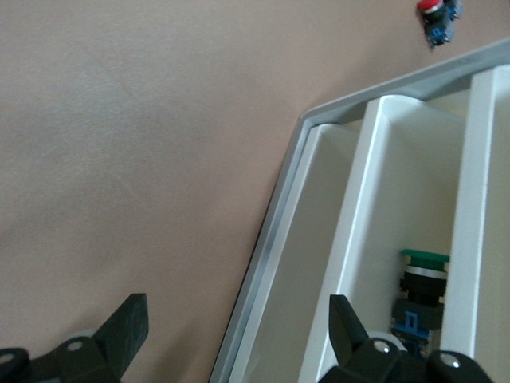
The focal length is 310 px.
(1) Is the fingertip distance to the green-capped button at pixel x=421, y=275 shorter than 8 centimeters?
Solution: No
